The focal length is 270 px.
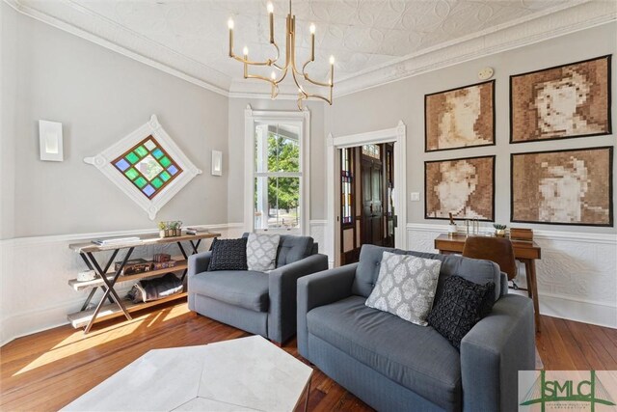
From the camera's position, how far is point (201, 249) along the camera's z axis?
381 cm

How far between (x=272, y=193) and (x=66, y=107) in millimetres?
2574

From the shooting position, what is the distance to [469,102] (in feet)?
10.5

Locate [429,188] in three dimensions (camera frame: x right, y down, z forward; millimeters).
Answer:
(1573, -226, 3486)

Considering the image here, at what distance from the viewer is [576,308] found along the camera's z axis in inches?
104

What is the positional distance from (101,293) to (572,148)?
5.07m

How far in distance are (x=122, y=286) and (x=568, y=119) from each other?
197 inches

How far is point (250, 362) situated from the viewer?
1.32 meters

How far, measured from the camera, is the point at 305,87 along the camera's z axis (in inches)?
167

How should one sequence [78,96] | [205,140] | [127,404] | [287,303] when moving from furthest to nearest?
[205,140], [78,96], [287,303], [127,404]

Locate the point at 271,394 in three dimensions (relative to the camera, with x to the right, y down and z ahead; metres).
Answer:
(-0.15, 0.77, 1.10)

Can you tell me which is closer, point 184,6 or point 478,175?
point 184,6

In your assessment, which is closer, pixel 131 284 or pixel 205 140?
pixel 131 284

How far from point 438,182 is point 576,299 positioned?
1746mm

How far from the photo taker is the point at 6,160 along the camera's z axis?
7.29 feet

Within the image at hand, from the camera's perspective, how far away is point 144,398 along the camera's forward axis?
1.07 metres

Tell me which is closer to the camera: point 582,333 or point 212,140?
point 582,333

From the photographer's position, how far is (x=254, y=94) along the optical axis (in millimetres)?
4211

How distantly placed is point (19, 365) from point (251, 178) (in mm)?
2988

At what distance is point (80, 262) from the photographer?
8.82 feet

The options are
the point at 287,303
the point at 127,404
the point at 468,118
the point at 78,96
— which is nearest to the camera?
the point at 127,404

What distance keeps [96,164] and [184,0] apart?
72.3 inches

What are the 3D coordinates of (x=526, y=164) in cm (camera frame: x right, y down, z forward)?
(232, -44, 286)
